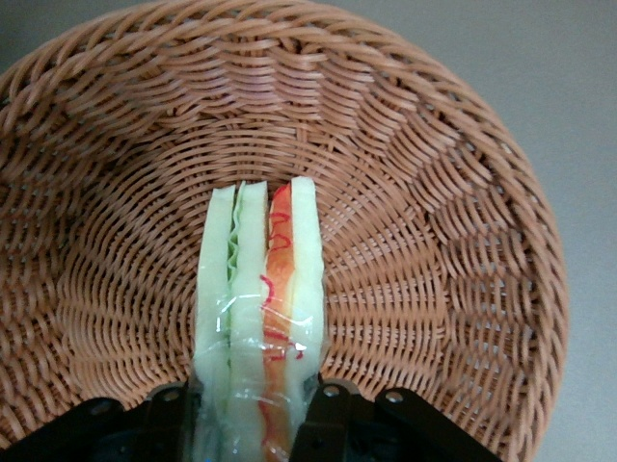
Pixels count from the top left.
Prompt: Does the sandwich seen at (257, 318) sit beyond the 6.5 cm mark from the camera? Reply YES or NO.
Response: YES

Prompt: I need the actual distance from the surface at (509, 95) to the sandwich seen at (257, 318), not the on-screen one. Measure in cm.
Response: 18.2

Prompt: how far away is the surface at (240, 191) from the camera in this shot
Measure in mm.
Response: 158

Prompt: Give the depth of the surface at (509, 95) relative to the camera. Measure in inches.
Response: 8.0

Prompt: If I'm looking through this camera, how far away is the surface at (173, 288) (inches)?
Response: 8.0

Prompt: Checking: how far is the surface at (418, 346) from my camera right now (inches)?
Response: 8.2

